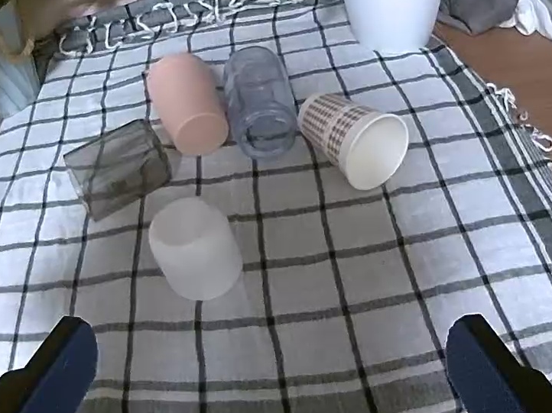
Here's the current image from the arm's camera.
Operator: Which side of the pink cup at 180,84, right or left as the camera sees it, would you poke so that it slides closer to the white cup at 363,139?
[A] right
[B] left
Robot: B
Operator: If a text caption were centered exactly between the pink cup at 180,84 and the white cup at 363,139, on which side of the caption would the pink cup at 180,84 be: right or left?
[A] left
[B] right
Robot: A
